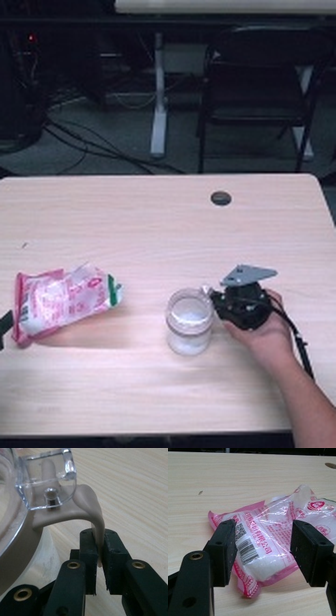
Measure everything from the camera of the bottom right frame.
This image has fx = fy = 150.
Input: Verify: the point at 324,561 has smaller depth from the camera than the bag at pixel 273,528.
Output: Yes
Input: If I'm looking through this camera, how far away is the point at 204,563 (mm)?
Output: 66 mm
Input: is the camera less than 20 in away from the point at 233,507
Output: Yes
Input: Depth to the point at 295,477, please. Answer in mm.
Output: 427 mm
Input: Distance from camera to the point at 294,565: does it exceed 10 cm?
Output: Yes
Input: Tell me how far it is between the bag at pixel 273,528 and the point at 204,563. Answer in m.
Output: 0.150 m
